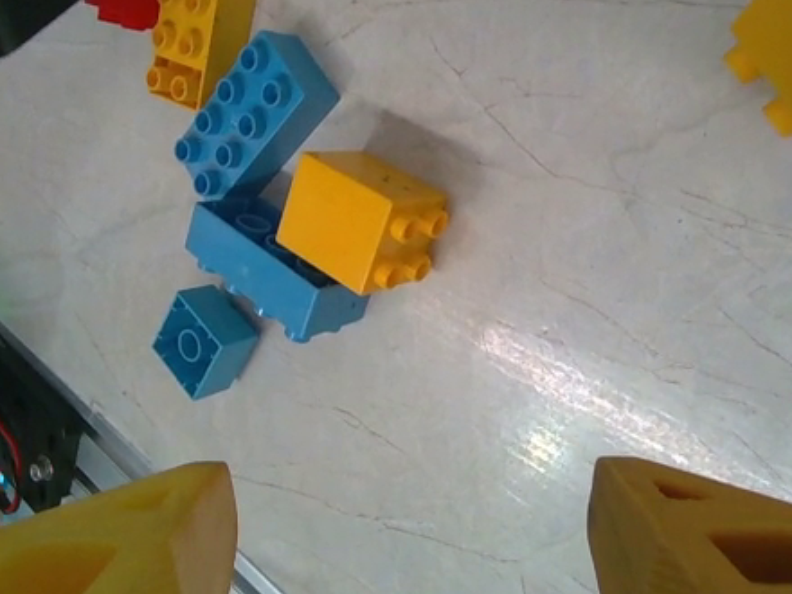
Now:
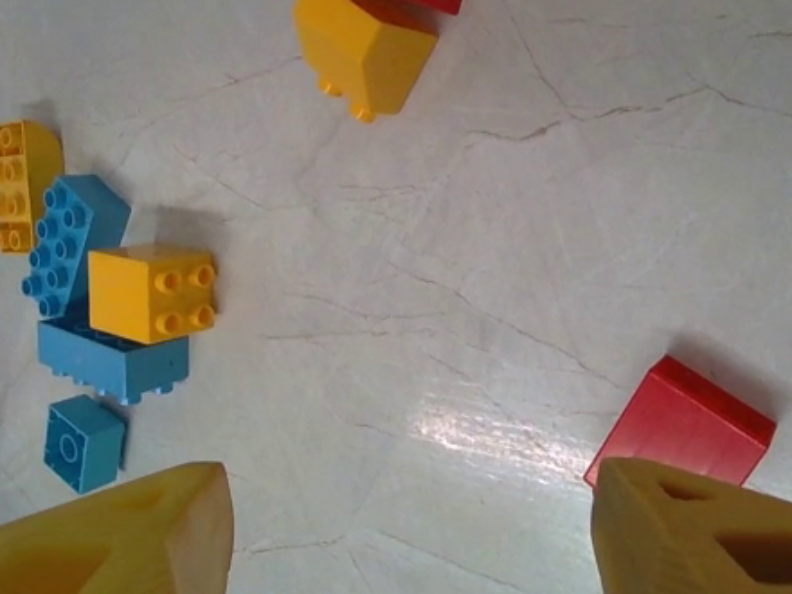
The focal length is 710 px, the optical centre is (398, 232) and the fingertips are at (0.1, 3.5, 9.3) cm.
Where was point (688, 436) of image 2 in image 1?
out of view
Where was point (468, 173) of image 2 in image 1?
out of view
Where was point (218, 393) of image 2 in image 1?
[401, 353]
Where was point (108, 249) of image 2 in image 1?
[323, 153]
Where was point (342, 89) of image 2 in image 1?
[765, 77]
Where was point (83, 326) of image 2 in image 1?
[252, 227]
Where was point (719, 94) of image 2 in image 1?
out of view
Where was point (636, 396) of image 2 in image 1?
out of view
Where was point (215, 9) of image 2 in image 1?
out of view
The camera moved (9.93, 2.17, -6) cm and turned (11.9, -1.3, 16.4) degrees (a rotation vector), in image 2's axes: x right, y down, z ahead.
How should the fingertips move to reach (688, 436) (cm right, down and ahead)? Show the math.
Same point in image 1: out of view, so can't triangulate
Depth by eye ≈ 17.4 cm
Right of the camera = (x − centre x) × depth / focal length = (688 − 398) × 17.4 / 710 = 7.1 cm
Down from the camera = (y − centre y) × depth / focal length = (436 − 232) × 17.4 / 710 = 5.0 cm
From the fingertips = (right, down, depth) − fingertips = (7.1, 5.0, 17.4) − (0.1, 3.5, 9.3) = (7.0, 1.5, 8.1) cm
Would the fingertips close on that exact spot? no
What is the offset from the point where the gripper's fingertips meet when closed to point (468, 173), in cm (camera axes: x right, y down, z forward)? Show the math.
Same point in image 1: out of view, so can't triangulate
Depth by eye ≈ 21.8 cm
Right of the camera = (x − centre x) × depth / focal length = (468 − 398) × 21.8 / 710 = 2.1 cm
Down from the camera = (y − centre y) × depth / focal length = (173 − 232) × 21.8 / 710 = -1.8 cm
From the fingertips = (right, down, depth) − fingertips = (2.1, -1.8, 21.8) − (0.1, 3.5, 9.3) = (2.0, -5.3, 12.5) cm
Would the fingertips close on that exact spot? no
